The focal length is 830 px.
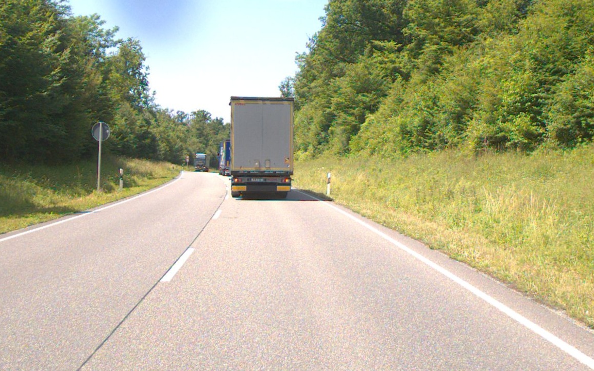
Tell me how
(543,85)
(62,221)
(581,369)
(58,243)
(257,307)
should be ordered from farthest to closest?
(543,85) > (62,221) > (58,243) > (257,307) > (581,369)

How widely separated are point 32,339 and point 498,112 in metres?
29.0

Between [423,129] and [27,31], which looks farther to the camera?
[423,129]

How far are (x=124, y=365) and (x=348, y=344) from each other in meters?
1.81

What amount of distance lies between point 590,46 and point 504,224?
15.0 metres

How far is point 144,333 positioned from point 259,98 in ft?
83.8

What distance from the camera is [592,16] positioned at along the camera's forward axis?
30756mm

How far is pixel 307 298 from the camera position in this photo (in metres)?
9.38

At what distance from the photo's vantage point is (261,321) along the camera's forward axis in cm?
798

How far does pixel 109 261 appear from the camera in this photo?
42.0 ft

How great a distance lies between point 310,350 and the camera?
6796 mm

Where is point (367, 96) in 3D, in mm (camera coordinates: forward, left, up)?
(75800, -6411, 7812)

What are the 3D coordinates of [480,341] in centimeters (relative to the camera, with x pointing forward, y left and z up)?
(723, -159, -129)

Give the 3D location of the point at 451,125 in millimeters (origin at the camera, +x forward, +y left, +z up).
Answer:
(43355, -8061, 2962)

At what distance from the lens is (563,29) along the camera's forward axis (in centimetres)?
3046

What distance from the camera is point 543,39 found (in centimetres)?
3125

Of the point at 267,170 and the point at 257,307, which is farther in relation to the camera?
the point at 267,170

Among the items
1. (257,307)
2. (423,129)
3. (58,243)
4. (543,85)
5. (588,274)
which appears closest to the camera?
(257,307)

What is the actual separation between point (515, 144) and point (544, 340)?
1084 inches

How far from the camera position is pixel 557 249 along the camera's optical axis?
14173 mm

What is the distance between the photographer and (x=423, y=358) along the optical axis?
647cm

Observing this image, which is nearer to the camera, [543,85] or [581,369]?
[581,369]

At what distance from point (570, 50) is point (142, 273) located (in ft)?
77.0
